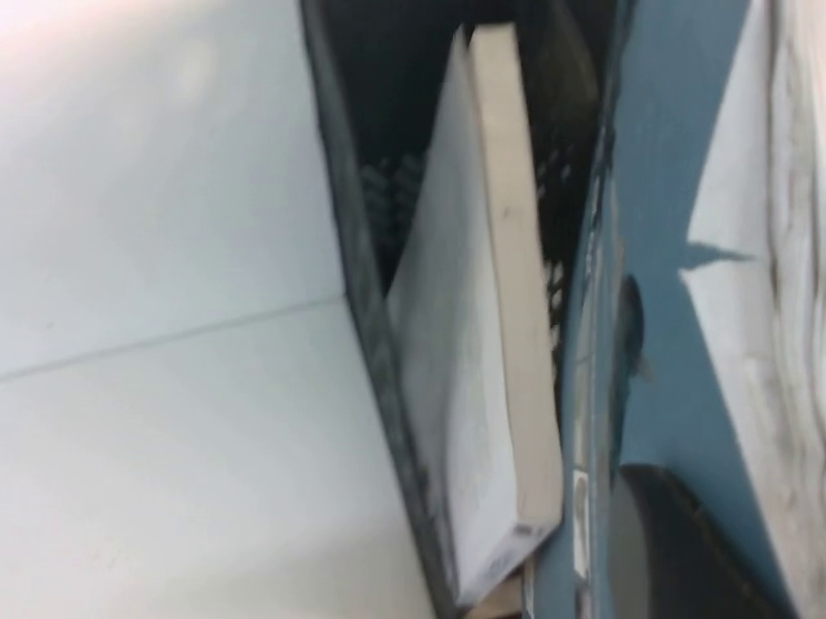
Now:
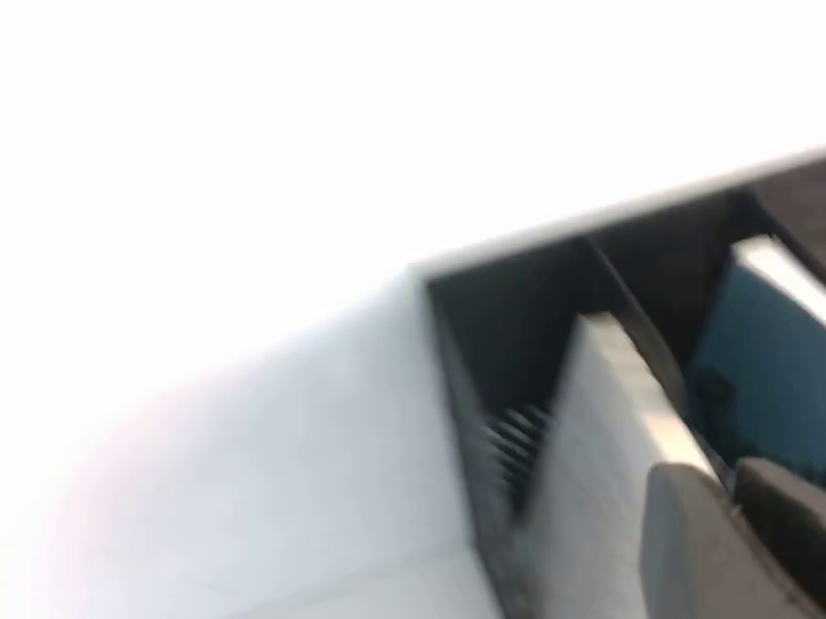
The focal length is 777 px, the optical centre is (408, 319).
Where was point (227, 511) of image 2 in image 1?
[99, 247]
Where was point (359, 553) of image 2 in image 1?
[255, 308]
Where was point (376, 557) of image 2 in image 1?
[273, 314]
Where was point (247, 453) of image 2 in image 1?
[117, 178]
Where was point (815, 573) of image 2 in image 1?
on the gripper
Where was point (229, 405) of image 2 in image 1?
[90, 114]
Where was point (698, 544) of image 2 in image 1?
on the gripper
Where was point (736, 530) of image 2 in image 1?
on the gripper
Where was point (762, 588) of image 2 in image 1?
on the gripper
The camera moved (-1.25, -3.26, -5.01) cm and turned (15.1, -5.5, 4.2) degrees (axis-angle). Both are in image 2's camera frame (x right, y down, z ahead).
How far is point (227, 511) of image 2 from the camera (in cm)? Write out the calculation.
Match in image 1: (99, 247)
Lens distortion: small
With the camera's turn undone = (99, 247) rotated by (-15.1, 5.5, -4.2) degrees = (182, 472)
Shift in x = 182 - 227 = -45 px
Pixels from centre = 182 - 408 = -226 px
Depth = (focal length * move right - pixels from centre * move ahead) / shift = (777 * (-1.25) - (-226) * (-5.01)) / (-45) = (-971.25 - 1132.26) / (-45) = -2103.51 / (-45) = 46.7 cm
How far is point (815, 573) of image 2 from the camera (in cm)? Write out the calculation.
Match in image 1: it moves with the camera, so can't triangulate
Estimated depth: about 9.0 cm
